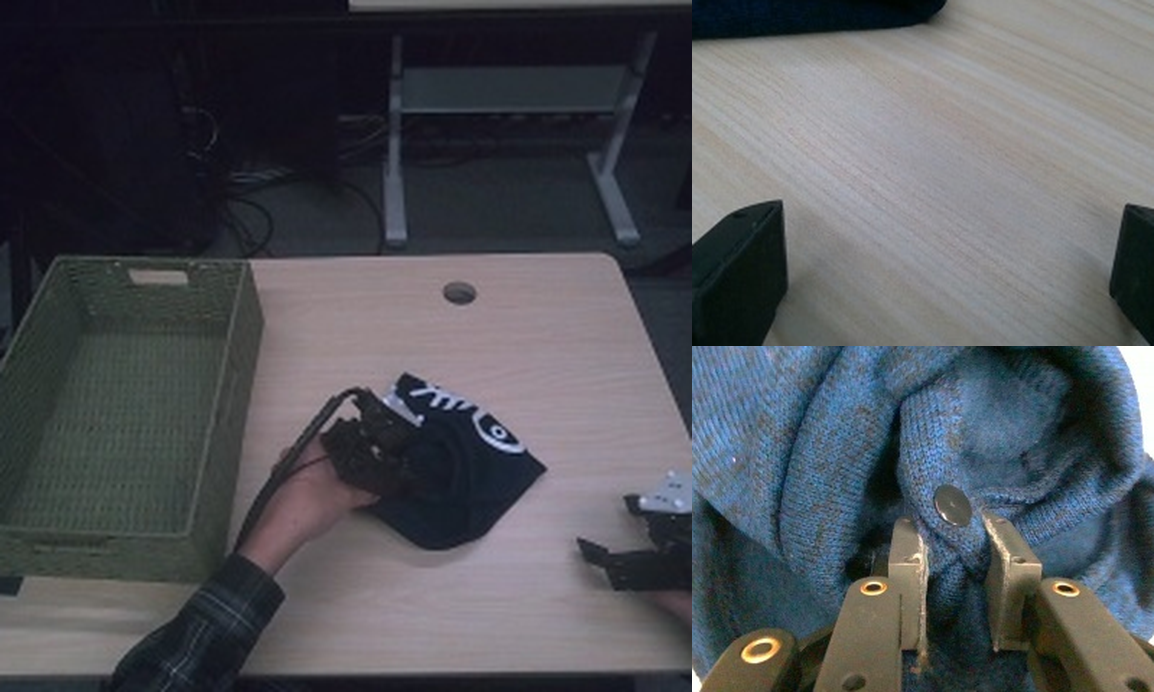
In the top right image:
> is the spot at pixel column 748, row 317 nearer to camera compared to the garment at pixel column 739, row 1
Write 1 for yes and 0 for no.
1
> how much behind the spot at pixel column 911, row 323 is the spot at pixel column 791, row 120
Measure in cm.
3.0 cm
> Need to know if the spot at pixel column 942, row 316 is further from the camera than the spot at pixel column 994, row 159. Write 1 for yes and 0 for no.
0
